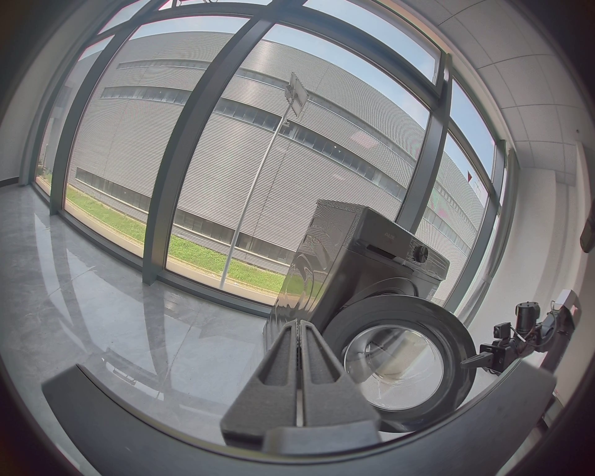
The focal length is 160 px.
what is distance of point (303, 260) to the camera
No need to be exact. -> Point (303, 260) sits about 0.67 m away.
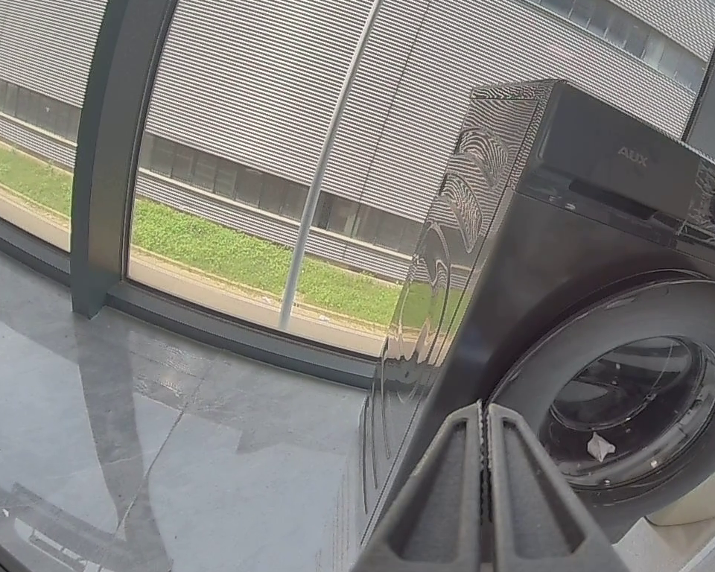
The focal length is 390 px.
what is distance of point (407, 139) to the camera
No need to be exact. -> Point (407, 139) sits about 0.88 m away.
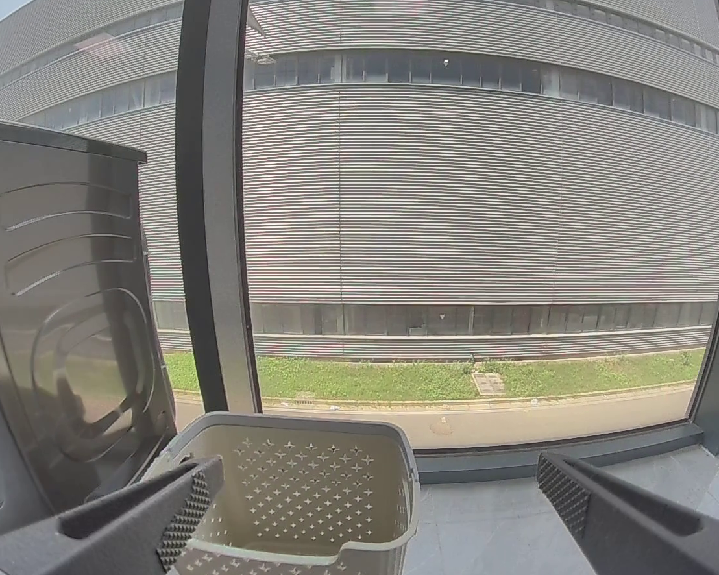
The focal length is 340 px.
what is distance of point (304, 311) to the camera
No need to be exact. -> Point (304, 311) sits about 0.79 m away.
